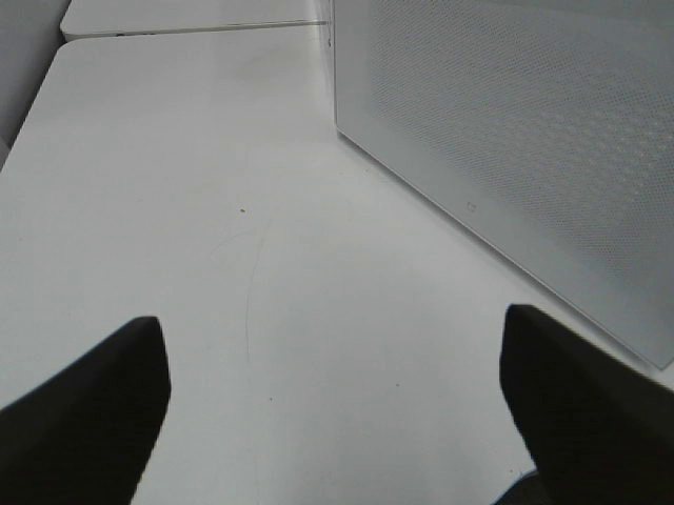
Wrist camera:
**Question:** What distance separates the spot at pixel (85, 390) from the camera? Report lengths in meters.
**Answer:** about 0.087 m

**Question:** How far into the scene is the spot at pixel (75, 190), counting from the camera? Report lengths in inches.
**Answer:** about 20.4 in

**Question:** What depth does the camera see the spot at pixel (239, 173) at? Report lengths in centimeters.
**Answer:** about 52.9 cm

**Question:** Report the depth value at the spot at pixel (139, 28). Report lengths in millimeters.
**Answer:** about 715 mm

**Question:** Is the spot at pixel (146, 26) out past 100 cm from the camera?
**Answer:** nope

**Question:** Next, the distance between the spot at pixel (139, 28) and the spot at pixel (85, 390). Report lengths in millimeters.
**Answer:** about 732 mm

